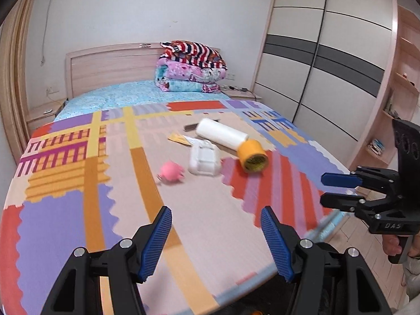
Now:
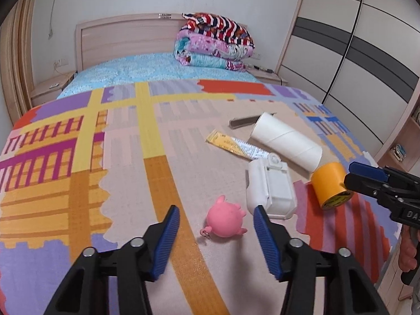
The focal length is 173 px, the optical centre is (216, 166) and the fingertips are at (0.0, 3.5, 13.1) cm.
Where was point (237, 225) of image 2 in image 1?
[177, 173]
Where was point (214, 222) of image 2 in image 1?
[164, 171]
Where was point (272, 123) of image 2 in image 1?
[208, 124]
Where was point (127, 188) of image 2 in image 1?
[120, 162]
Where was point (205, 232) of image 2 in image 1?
[159, 177]
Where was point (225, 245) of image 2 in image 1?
[173, 186]
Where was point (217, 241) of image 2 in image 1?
[167, 183]
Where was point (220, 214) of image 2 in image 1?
[167, 167]
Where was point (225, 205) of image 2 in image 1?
[171, 163]
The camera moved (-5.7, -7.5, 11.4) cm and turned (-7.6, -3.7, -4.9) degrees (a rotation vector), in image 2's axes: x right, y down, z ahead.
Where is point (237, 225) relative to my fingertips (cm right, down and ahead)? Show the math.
Same point in image 1: (177, 173)
Lens distortion: small
Corrected for the turn = (177, 173) rotated by (7.6, 3.7, 4.9) degrees = (189, 147)
Disparity in y = 147 - 225 = -78 px
Pixels from centre = 147 - 166 = -19 px
Depth = (focal length × move down - pixels from centre × move ahead) / disparity = (173 × (-7.5) - (-19) × 11.4) / (-78) = (-1297.5 - (-216.6)) / (-78) = -1080.9 / (-78) = 13.9 cm
Right of the camera ≈ 1.8 cm
Down from the camera ≈ 4.9 cm
From the fingertips = (right, down, depth) - fingertips = (1.8, 4.9, 13.9) - (0.0, 3.5, 13.1) = (1.8, 1.4, 0.8) cm
Would closing now pinch that exact spot? maybe
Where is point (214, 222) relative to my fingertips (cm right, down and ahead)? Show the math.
Same point in image 1: (164, 171)
Lens distortion: small
Corrected for the turn = (164, 171) rotated by (7.6, 3.7, 4.9) degrees = (176, 144)
Disparity in y = 144 - 222 = -78 px
Pixels from centre = 144 - 166 = -22 px
Depth = (focal length × move down - pixels from centre × move ahead) / disparity = (173 × (-7.5) - (-22) × 11.4) / (-78) = (-1297.5 - (-250.8)) / (-78) = -1046.7 / (-78) = 13.4 cm
Right of the camera = (x - centre x) × depth / focal length = (214 - 216) × 13.4 / 173 = -0.2 cm
Down from the camera = (y - centre y) × depth / focal length = (222 - 166) × 13.4 / 173 = 4.3 cm
From the fingertips = (right, down, depth) - fingertips = (-0.2, 4.3, 13.4) - (0.0, 3.5, 13.1) = (-0.2, 0.8, 0.3) cm
Would closing now pinch that exact spot? maybe
